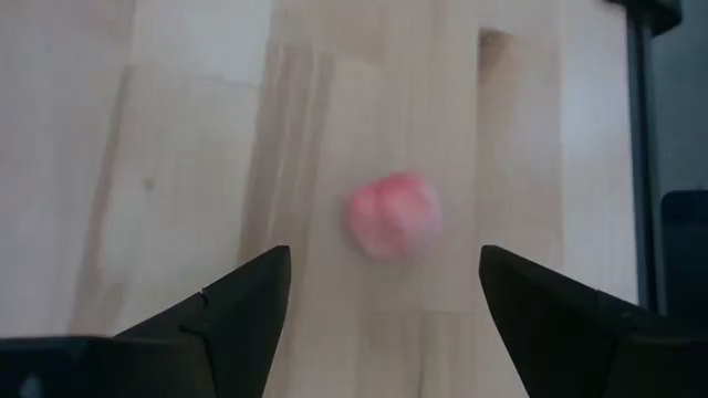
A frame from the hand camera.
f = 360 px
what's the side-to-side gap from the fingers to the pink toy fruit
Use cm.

0.2 centimeters right

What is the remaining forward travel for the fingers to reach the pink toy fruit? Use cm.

1.7 centimeters

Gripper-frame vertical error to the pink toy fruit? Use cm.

0.9 centimeters up

